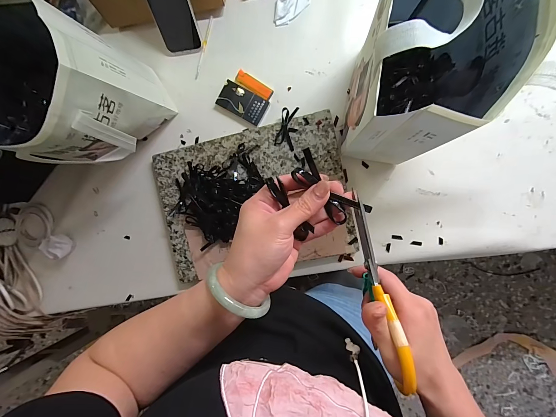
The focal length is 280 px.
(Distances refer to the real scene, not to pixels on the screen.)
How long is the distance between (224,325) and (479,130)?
55.4cm

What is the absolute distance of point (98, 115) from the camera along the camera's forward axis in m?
0.40

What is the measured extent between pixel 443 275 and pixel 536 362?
50.1 centimetres

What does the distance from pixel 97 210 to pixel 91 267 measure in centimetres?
14.0

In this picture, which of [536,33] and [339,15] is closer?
[536,33]

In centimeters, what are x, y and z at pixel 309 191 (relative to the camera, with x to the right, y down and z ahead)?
(2.9, -1.6, 26.0)

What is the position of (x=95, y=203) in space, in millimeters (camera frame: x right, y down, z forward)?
(-416, -11, 637)

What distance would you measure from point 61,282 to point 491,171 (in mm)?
950

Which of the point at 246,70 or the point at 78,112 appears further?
the point at 246,70

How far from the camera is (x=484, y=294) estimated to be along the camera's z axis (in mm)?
1174

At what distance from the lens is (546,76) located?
0.843 feet

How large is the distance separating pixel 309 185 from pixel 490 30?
1.026 ft

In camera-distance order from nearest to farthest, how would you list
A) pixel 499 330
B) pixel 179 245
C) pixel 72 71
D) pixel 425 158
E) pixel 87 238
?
pixel 72 71
pixel 425 158
pixel 179 245
pixel 87 238
pixel 499 330

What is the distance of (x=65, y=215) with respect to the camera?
64.8cm

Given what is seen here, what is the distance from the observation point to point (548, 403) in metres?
1.15

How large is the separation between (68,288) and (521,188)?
0.97 meters

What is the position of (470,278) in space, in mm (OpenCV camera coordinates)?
(814, 298, 1181)

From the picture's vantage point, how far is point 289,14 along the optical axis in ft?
1.79

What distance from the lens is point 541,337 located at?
3.752 ft

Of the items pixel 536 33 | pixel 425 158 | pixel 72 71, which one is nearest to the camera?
pixel 536 33

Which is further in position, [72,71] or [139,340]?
[72,71]

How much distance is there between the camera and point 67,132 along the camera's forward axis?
1.214ft

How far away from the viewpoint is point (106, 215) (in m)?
0.64
